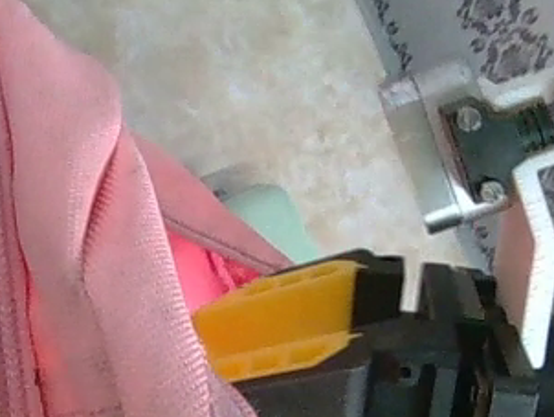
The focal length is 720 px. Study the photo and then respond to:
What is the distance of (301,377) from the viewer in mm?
172

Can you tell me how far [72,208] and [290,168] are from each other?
514 mm

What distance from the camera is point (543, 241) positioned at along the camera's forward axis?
0.183 metres

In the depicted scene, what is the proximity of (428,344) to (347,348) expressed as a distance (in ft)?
0.065

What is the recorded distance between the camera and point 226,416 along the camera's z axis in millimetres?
83

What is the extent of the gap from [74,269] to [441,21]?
0.724 m

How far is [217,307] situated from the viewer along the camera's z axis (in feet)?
0.812

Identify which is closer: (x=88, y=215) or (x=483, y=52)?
(x=88, y=215)

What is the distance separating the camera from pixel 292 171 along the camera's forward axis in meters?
0.620

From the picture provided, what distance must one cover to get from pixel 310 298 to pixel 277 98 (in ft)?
1.342

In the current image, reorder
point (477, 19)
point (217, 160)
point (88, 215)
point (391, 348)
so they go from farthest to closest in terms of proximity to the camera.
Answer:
point (477, 19), point (217, 160), point (391, 348), point (88, 215)

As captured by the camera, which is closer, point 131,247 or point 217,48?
point 131,247

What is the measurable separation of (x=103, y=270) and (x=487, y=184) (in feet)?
0.363

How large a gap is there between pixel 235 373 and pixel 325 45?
53.6 cm

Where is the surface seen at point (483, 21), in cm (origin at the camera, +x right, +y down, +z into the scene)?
(19.5, -17.7, 74.7)

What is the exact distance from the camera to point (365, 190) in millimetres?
669

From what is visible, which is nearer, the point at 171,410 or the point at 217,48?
the point at 171,410

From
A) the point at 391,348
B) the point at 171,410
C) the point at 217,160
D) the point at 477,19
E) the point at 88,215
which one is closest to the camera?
the point at 171,410

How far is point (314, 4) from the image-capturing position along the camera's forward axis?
694 mm

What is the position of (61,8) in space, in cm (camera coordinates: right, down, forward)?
(-15.6, -14.3, 52.3)

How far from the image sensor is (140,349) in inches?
3.60

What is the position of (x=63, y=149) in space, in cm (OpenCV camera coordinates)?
(-3.4, -0.9, 11.3)

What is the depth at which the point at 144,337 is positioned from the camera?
9.2 cm
